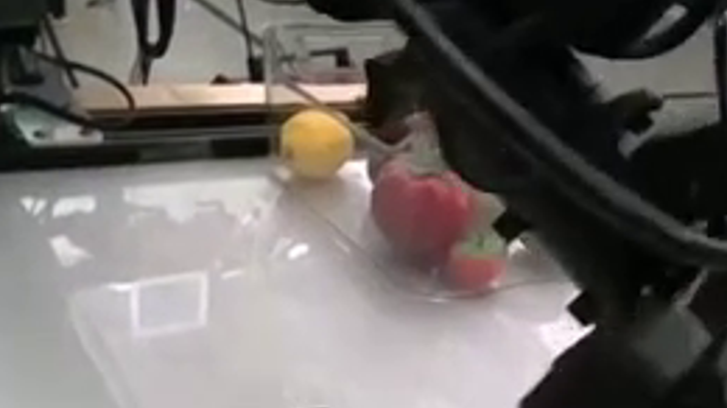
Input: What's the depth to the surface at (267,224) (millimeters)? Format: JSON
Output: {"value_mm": 648}
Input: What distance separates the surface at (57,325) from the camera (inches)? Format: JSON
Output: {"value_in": 19.9}
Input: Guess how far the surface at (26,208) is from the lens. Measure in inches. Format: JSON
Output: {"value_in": 24.8}
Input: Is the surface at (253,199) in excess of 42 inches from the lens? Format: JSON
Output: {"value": false}
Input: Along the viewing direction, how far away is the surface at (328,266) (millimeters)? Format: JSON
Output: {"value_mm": 601}
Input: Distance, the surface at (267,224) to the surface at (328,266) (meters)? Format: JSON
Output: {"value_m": 0.070}
